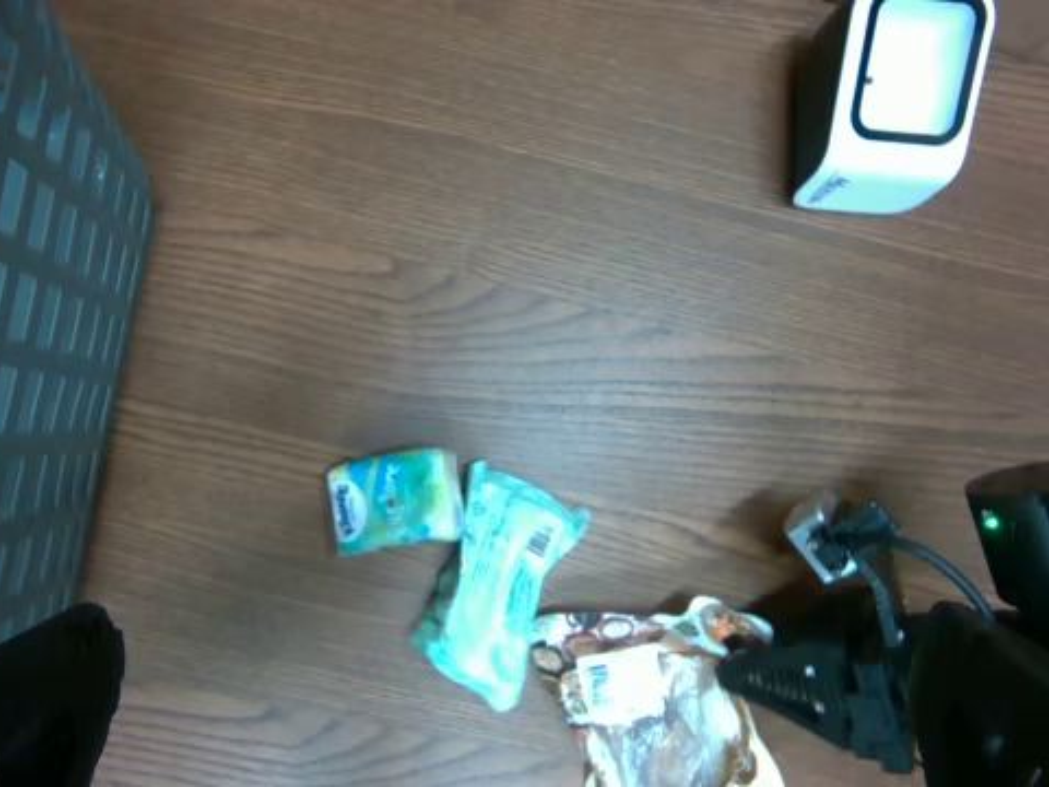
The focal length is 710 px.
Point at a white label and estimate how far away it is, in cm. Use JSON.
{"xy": [619, 676], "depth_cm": 42.7}
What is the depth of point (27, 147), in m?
0.273
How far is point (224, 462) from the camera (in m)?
0.435
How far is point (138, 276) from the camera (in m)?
0.423
